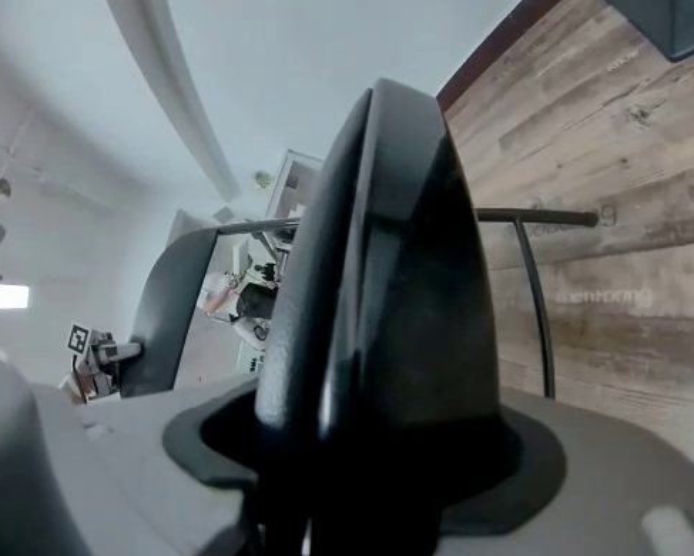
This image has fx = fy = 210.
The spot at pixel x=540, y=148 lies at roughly 34 centimeters from the camera.
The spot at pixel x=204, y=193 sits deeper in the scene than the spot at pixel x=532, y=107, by 174 centimeters.
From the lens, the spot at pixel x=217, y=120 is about 113 centimeters away.
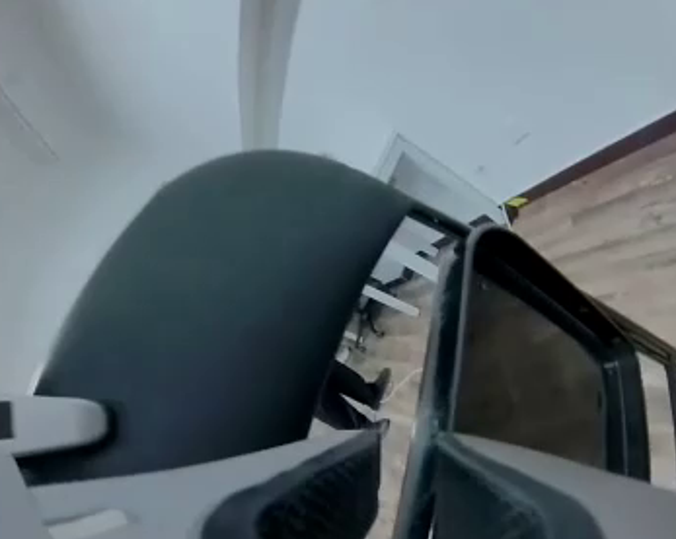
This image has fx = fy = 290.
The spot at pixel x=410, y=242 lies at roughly 222 centimeters from the camera.
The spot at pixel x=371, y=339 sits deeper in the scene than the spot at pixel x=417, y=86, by 168 centimeters.
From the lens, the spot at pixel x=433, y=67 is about 95 centimeters away.
